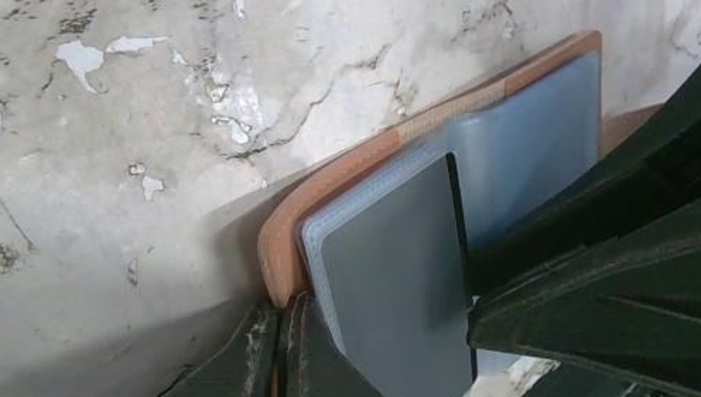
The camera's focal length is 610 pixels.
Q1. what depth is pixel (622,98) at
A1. 10.3in

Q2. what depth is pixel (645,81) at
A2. 10.7in

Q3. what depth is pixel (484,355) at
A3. 8.2in

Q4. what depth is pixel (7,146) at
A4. 4.1in

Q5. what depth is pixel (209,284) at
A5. 5.4in

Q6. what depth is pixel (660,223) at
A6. 5.8in

